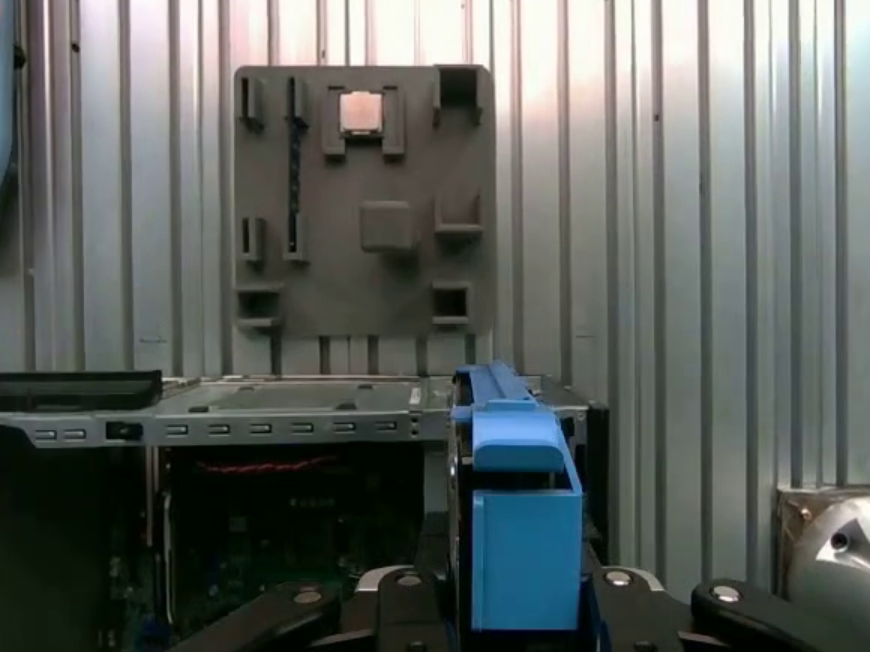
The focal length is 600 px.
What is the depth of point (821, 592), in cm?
46.4
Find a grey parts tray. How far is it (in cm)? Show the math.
Position in the image: (366, 162)
Edge pixels: (364, 68), (364, 334)
Span in the image = 334 - 68 = 266 px
Real span ≈ 21.6 cm
Depth = focal length * real span / span in the image = 600 * 21.6 / 266 = 48.7 cm
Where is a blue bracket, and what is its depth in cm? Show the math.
Position in the image: (525, 529)
Edge pixels: (473, 502), (581, 492)
Span in the image = sqrt((581 - 473)^2 + (502 - 492)^2) = 108 px
Real span ≈ 2.0 cm
Depth = focal length * real span / span in the image = 600 * 2.0 / 108 = 11.1 cm
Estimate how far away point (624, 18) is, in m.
0.499
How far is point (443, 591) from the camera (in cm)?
11.6
